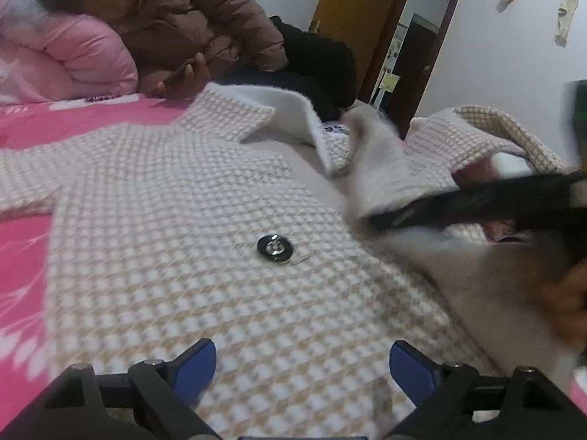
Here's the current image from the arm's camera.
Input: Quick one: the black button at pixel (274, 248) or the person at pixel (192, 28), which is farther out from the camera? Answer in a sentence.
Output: Between the person at pixel (192, 28) and the black button at pixel (274, 248), the one lying at greater depth is the person.
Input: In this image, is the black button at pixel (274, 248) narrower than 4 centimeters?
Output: Yes
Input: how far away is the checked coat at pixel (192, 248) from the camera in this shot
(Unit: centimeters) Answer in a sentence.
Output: Looking through the camera, the checked coat at pixel (192, 248) is about 22.4 centimeters away.
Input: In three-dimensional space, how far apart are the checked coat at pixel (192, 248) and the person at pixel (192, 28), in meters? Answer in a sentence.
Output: A string stretched from the checked coat at pixel (192, 248) to the person at pixel (192, 28) would measure 0.705 meters.
